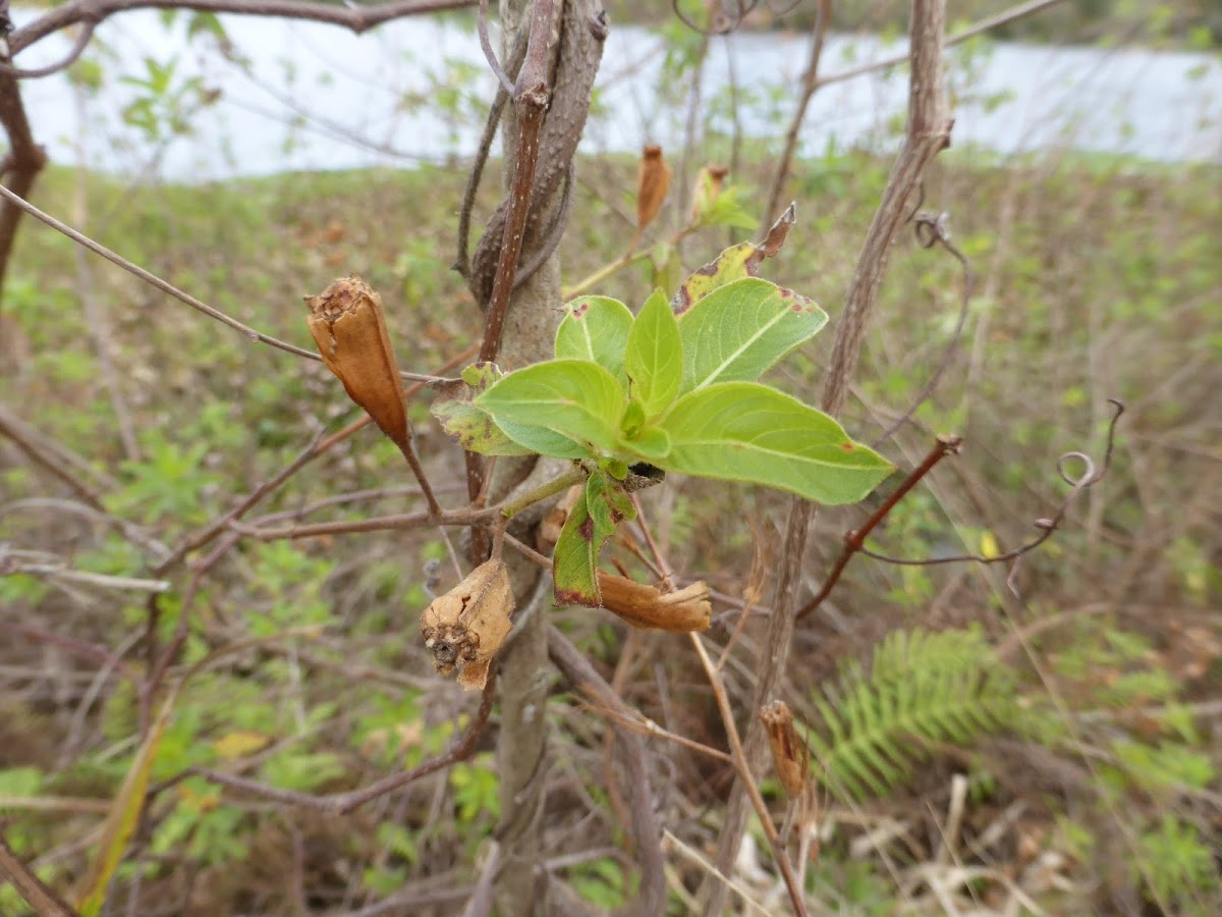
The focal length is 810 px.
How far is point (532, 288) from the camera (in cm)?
14.0
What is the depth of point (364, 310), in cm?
10.3
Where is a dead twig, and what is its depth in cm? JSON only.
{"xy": [362, 794], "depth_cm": 15.9}
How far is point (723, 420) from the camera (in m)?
0.10
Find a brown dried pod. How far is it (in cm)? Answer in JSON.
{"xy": [360, 351], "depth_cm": 10.6}
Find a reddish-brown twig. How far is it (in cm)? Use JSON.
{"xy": [880, 515], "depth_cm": 15.1}
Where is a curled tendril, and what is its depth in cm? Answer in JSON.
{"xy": [1039, 524], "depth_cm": 15.2}
